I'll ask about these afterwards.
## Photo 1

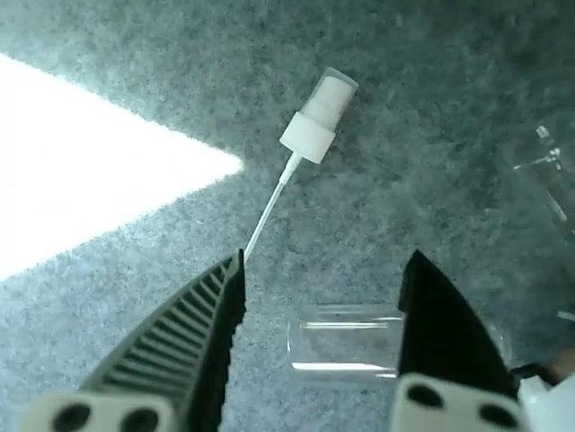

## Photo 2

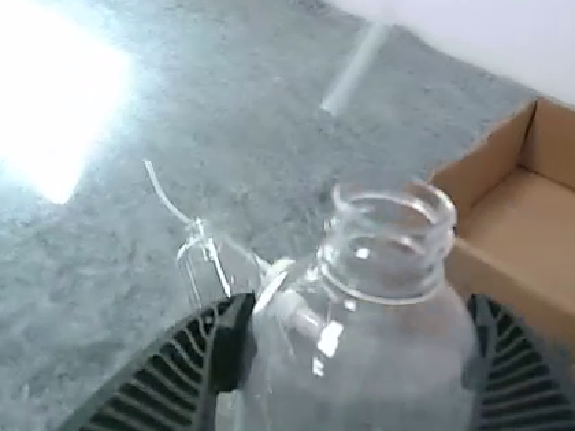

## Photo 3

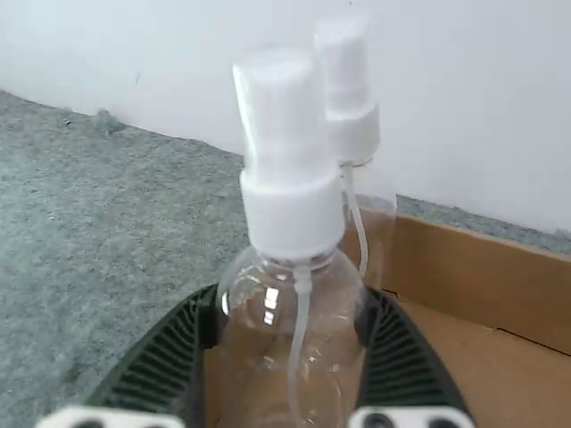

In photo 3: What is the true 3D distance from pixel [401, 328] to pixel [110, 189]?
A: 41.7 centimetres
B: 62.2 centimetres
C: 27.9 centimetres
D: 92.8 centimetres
C
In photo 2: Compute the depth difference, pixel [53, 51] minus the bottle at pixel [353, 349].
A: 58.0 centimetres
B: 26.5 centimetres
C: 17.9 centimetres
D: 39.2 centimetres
D
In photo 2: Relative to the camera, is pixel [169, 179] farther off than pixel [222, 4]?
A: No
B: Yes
A
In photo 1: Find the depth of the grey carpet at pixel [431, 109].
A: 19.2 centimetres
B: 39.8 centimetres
A
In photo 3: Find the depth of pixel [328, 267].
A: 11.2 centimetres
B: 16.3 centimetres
A
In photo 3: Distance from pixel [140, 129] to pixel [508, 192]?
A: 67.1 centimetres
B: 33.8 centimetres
B
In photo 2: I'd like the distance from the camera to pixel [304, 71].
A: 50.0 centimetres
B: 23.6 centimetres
A
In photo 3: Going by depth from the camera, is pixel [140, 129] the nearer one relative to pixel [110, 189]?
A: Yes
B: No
B
